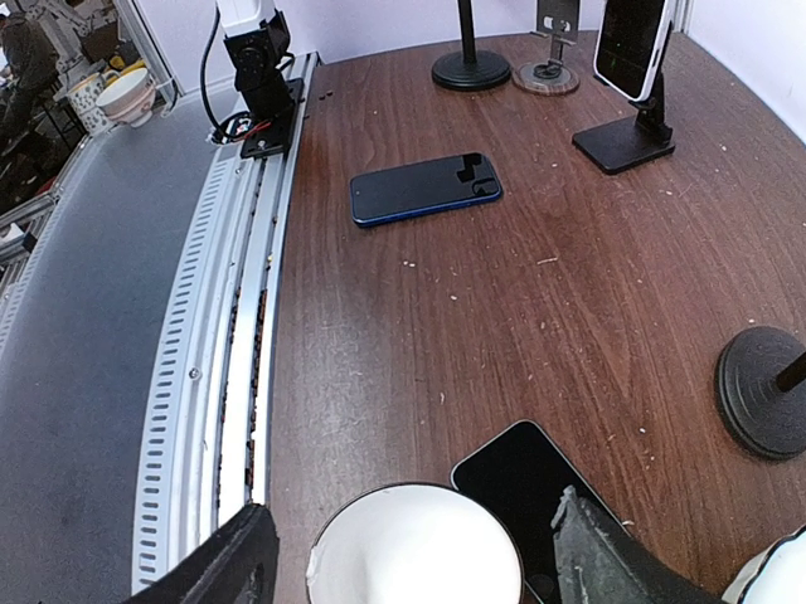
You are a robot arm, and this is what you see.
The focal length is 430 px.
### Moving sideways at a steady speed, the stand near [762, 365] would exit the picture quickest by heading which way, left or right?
right

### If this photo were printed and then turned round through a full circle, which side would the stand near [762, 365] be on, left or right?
right

